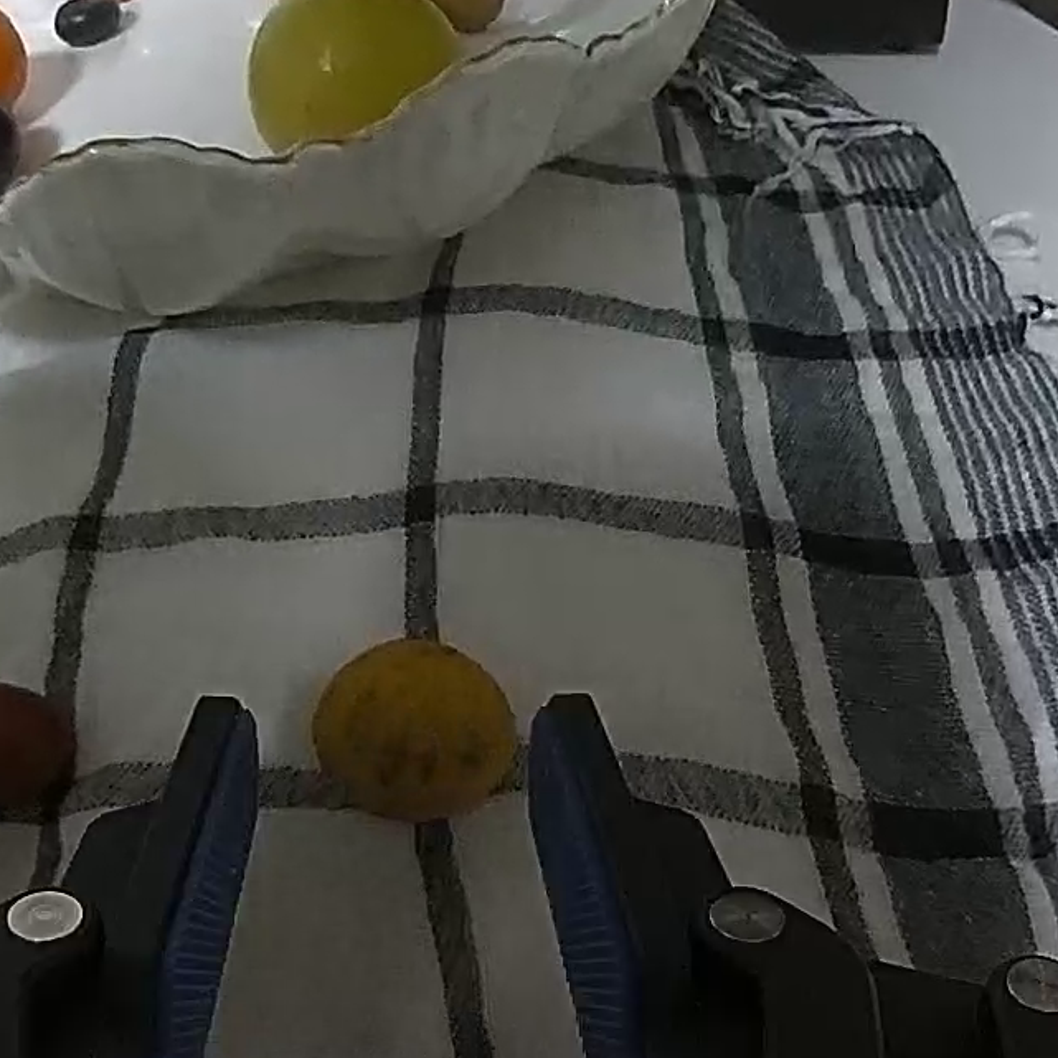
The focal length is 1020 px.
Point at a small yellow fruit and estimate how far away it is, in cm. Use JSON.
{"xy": [410, 717], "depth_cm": 13.2}
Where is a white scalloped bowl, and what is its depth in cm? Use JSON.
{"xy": [144, 203], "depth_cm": 14.7}
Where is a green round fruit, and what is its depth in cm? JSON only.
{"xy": [345, 47], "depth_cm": 20.0}
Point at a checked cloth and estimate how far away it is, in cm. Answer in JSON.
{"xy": [712, 441], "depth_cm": 18.3}
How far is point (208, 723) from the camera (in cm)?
11.1
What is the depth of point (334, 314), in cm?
21.3
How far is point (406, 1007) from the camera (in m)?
0.122
